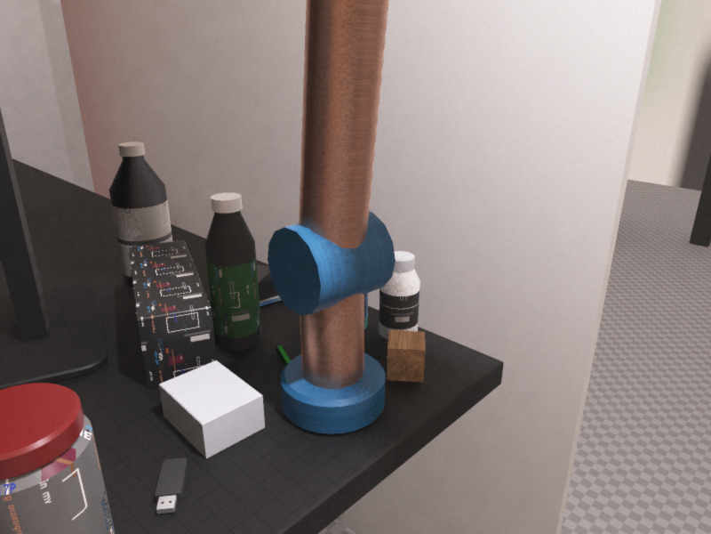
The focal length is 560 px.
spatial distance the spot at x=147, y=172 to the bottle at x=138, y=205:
44 millimetres
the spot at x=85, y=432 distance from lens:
310 millimetres
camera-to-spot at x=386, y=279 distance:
467 millimetres
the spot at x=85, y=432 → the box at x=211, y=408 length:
149 millimetres
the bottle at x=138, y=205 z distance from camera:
707 millimetres
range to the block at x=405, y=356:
540 millimetres
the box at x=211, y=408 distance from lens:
454 millimetres
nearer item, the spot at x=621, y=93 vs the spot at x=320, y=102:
the spot at x=320, y=102
